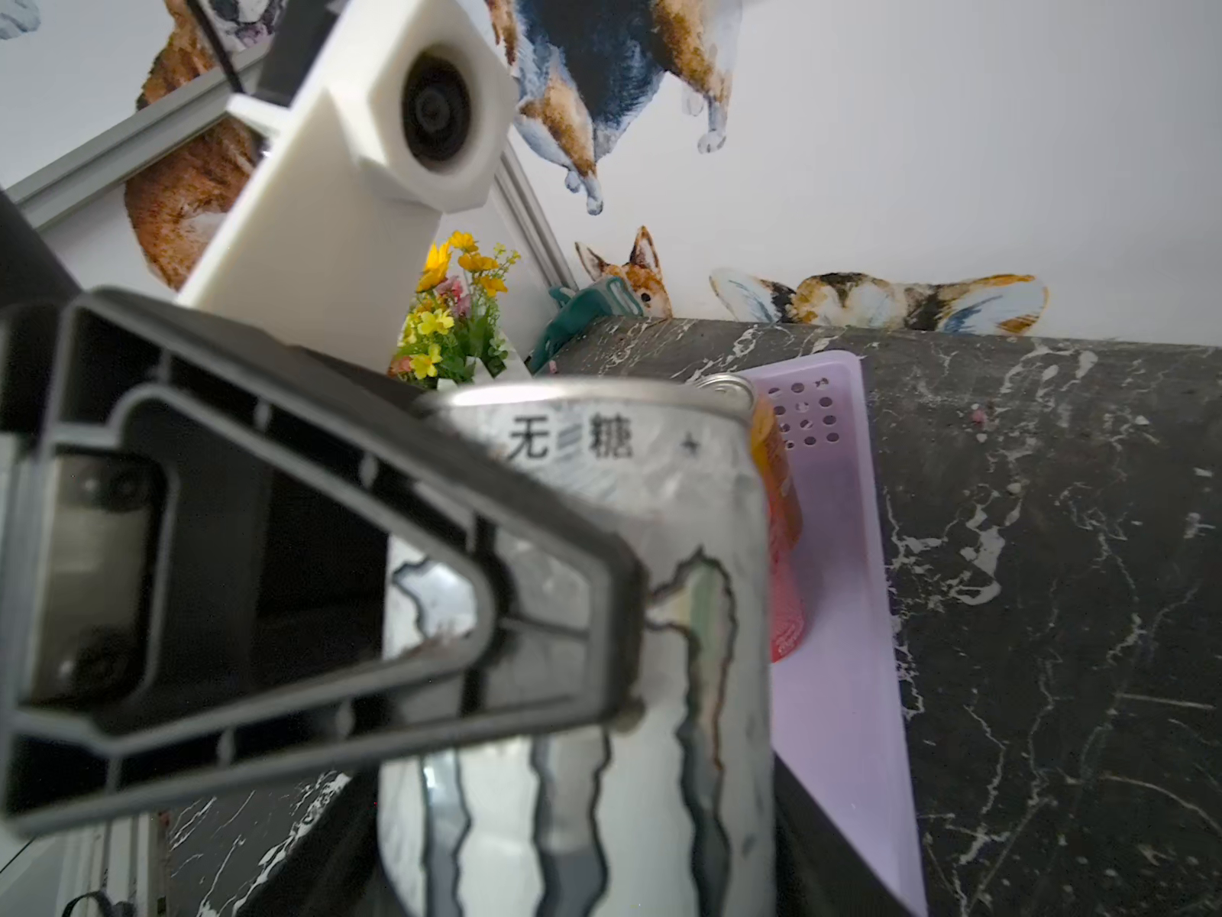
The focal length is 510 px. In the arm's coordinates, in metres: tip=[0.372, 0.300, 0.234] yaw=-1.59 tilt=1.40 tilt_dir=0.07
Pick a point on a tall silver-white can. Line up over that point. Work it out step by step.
Tall silver-white can: at (574, 491)
Spot straight below the gripper: below the image
Gap right in the image ≈ 0.026 m
Gap up in the image ≈ -0.001 m
Image right, in the arm's axes = (cos(yaw), sin(yaw)) = (cos(-1.59), sin(-1.59)) = (-0.019, -1.000)
Image up, in the arm's axes = (-sin(yaw), cos(yaw)) = (1.000, -0.019)
Move = gap right × image right + gap up × image up = 0.026 × (-0.019, -1.000) + (-0.001) × (1.000, -0.019) = (-0.001, -0.026) m
Target = tip + move = (0.372, 0.300) + (-0.001, -0.026) = (0.371, 0.274) m
Distance to move = √((-0.001)² + (-0.026)²) = 0.026 m
Lined up to begin with (within 0.02 m)? 0.026 ≥ 0.02, so no
